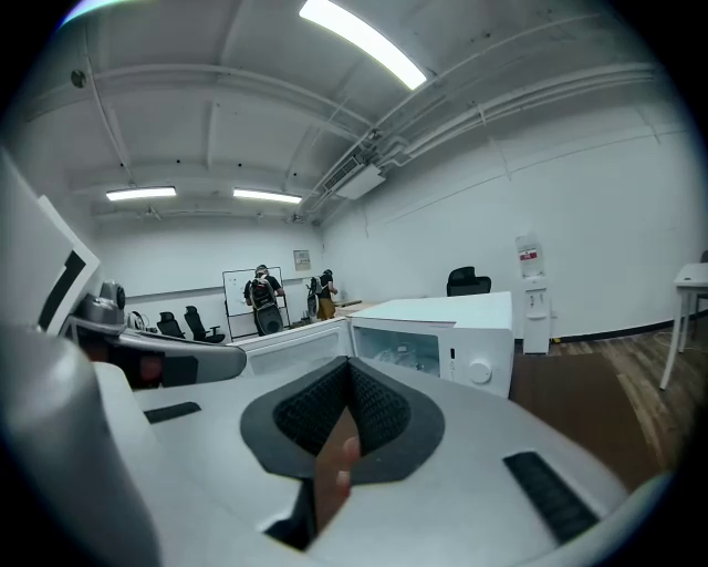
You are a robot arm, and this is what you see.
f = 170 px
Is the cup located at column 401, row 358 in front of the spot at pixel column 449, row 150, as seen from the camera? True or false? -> true
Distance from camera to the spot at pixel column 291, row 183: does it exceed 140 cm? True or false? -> true
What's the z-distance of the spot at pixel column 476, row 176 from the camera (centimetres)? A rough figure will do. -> approx. 174 cm
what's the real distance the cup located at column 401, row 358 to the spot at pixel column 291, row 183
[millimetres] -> approx. 3709 mm
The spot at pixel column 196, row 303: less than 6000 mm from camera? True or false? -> true
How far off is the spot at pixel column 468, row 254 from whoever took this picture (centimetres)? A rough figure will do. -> approx. 200 cm
